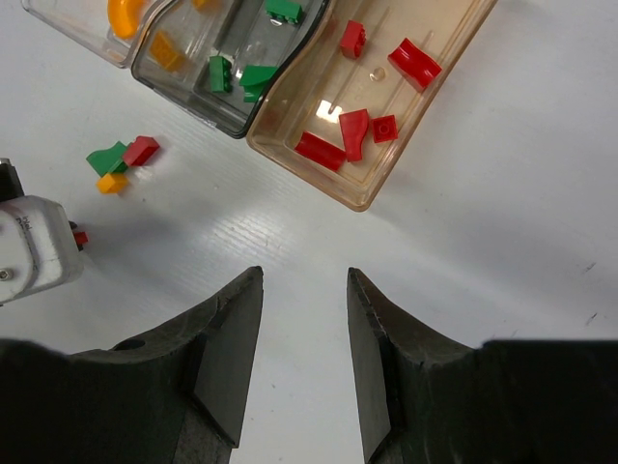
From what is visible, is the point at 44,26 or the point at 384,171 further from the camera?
the point at 44,26

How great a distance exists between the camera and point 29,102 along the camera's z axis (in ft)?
1.006

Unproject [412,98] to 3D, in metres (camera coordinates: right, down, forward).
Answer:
(0.065, -0.089, 0.256)

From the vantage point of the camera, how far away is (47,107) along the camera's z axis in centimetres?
30.4

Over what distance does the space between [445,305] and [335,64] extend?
189 mm

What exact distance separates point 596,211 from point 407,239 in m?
0.124

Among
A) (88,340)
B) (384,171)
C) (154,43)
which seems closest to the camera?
(384,171)

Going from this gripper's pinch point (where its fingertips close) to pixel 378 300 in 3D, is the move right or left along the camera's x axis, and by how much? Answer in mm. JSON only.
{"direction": "right", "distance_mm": 23}

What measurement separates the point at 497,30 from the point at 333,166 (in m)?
0.137

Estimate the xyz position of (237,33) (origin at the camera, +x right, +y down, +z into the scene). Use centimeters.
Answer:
(-5.7, -14.0, 26.8)

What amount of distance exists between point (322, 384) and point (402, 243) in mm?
131

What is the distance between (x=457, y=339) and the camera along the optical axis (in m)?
0.279

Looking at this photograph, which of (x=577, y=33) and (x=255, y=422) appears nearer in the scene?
(x=577, y=33)

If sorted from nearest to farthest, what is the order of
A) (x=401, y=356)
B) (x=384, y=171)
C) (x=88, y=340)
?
(x=401, y=356) → (x=384, y=171) → (x=88, y=340)

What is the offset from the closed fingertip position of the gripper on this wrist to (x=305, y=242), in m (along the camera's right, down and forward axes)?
(-0.003, -0.009, 0.137)

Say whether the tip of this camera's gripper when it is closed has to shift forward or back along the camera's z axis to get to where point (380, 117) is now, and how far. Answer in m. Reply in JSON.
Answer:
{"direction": "forward", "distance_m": 0.100}

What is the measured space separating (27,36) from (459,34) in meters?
0.327

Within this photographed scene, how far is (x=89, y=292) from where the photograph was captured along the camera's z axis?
0.327 metres

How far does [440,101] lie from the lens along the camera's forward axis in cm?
25.5

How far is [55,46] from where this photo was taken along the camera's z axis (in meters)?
0.295

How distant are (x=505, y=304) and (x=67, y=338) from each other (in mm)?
371

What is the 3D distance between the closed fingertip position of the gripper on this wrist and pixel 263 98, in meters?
0.112

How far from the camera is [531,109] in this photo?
9.69 inches

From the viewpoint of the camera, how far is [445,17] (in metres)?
0.244

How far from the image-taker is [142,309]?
1.051ft

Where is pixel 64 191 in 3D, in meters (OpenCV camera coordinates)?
(-0.212, -0.032, 0.315)

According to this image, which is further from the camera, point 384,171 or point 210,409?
point 384,171
